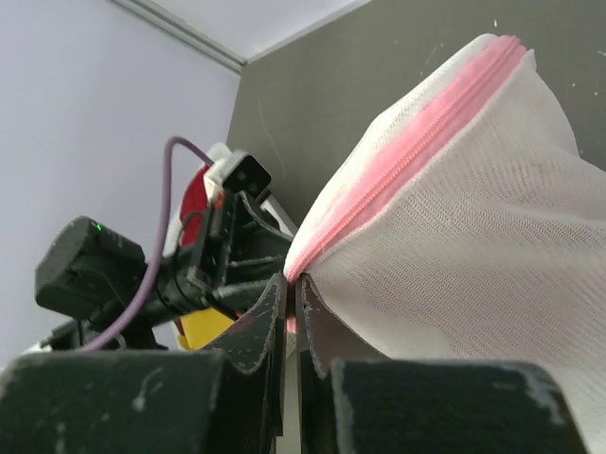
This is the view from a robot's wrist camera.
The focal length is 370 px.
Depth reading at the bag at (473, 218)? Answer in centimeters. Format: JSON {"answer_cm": 15.5}
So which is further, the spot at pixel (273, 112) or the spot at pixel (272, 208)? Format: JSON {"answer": "spot at pixel (273, 112)"}
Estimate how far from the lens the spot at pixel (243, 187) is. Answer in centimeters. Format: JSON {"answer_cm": 35.2}
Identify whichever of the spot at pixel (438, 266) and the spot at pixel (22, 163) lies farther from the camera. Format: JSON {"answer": "spot at pixel (22, 163)"}
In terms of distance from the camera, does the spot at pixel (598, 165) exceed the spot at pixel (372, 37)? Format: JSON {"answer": false}
